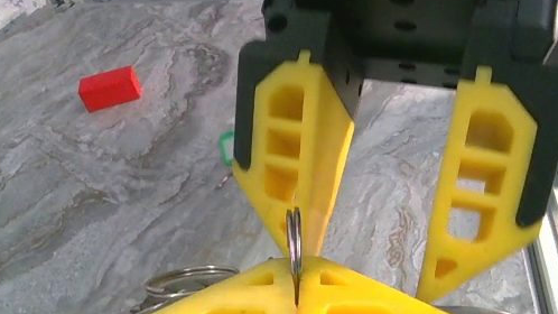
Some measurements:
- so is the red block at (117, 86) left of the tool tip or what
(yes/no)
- Yes
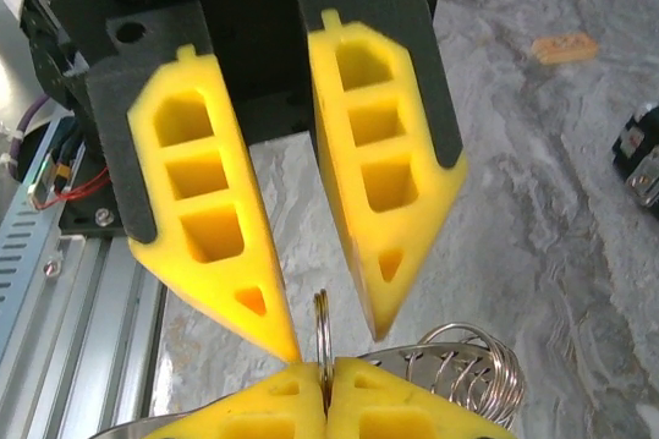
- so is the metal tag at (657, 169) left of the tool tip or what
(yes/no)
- No
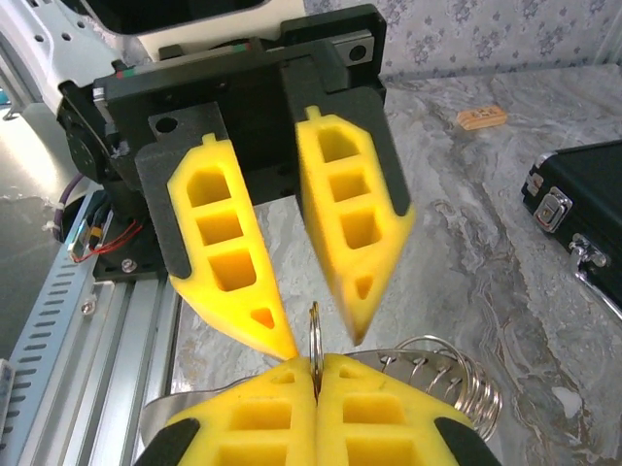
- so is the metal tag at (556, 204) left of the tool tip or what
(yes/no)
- No
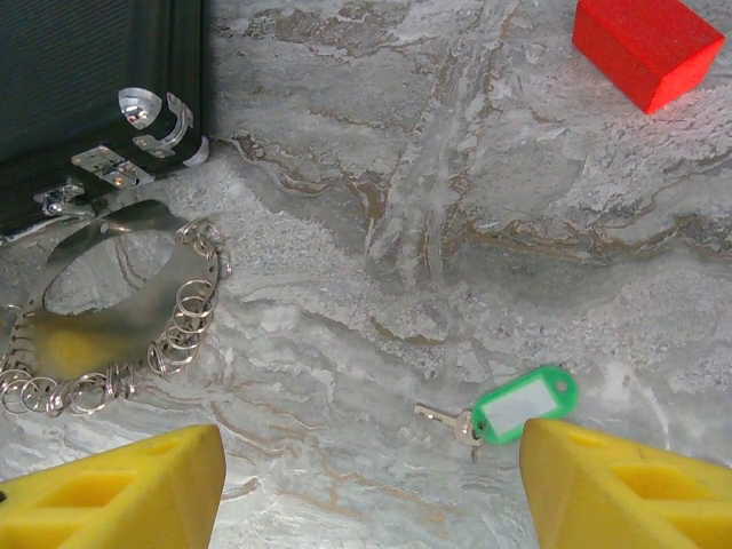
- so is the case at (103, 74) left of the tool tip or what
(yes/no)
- Yes
